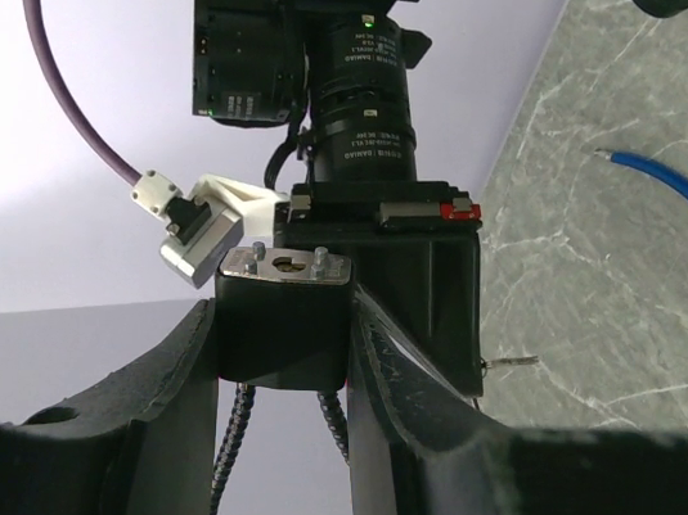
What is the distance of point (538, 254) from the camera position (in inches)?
31.08

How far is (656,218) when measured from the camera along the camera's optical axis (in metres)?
0.590

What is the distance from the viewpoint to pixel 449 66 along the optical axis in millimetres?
775

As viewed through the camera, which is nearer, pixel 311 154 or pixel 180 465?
pixel 180 465

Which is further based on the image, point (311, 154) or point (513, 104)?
point (513, 104)

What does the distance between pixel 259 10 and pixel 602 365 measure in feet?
1.941

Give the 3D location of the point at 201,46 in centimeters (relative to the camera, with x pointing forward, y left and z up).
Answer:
(27.7, 7.3, 10.7)

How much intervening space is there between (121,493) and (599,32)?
2.376 ft

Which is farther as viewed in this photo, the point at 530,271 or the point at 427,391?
the point at 530,271

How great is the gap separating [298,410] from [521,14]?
2.230 ft

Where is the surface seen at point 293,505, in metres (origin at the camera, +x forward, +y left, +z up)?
(0.823, 0.075, -0.368)

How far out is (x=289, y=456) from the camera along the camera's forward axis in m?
0.872

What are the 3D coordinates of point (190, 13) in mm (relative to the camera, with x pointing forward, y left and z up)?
(638, 180, 287)

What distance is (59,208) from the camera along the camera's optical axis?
818mm

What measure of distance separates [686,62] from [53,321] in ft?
3.233

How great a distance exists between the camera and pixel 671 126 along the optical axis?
563mm

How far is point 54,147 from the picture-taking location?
2.434 feet

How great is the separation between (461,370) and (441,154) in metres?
0.662

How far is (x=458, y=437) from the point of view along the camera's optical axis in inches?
2.70

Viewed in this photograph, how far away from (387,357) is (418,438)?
0.038m

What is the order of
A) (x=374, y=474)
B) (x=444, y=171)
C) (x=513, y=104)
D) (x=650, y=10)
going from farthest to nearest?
(x=444, y=171), (x=513, y=104), (x=650, y=10), (x=374, y=474)

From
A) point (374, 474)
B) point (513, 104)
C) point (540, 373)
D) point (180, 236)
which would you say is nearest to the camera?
point (374, 474)

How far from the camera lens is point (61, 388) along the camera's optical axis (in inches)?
34.68
